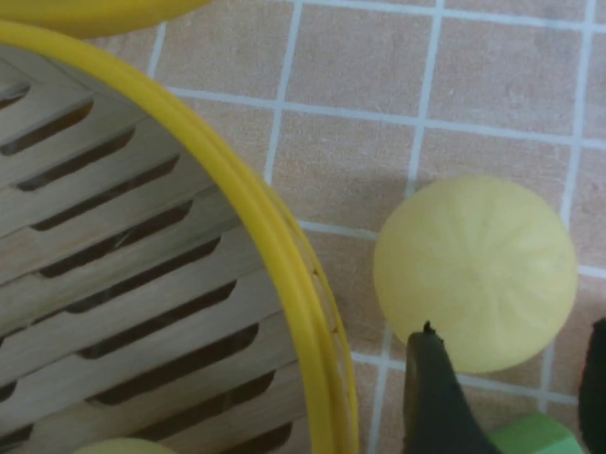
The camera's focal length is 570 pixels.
range to pixel 243,425: 152 mm
distance from camera to pixel 206,231: 162 mm
viewer distance to pixel 480,137: 193 mm
